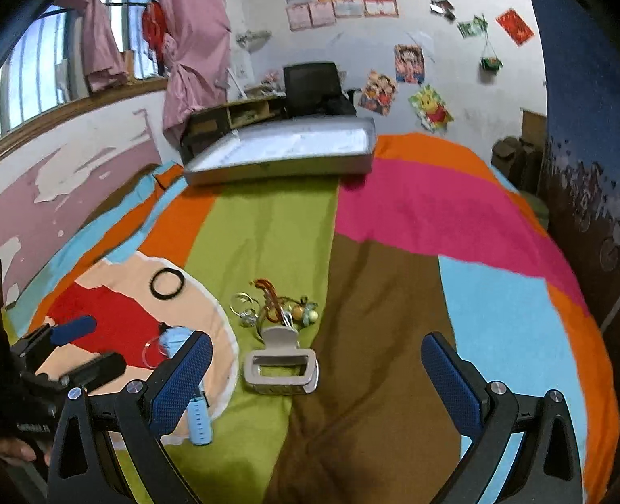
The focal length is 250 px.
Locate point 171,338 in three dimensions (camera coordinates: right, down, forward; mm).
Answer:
(-125, 76, 187)

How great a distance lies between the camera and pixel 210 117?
1083 mm

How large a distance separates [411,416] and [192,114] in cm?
144.8

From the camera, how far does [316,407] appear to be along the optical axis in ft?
0.568

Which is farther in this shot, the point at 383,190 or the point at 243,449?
the point at 383,190

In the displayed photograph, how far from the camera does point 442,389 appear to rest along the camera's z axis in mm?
75

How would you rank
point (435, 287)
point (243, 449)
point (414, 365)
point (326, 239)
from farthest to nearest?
1. point (326, 239)
2. point (435, 287)
3. point (414, 365)
4. point (243, 449)

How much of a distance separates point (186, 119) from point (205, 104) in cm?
40.3

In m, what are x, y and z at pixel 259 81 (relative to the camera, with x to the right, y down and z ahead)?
(-0.477, -1.615, 1.909)

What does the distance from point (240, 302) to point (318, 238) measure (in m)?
0.131

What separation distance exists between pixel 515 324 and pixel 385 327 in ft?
0.489

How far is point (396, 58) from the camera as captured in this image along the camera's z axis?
150.4 cm

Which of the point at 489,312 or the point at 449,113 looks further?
the point at 449,113

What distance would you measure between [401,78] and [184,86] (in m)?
1.662

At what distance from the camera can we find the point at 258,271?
1.051 feet

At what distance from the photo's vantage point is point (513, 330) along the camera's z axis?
18.2cm

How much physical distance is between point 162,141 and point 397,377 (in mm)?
1477

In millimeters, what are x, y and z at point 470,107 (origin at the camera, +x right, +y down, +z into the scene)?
(1378, -1273, 1536)

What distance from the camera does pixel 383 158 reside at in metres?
0.385

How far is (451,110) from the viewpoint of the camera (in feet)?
5.342

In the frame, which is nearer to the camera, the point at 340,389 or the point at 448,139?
the point at 340,389

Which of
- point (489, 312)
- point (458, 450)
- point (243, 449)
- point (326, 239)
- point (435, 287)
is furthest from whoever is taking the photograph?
point (326, 239)

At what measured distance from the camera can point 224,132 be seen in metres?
1.123
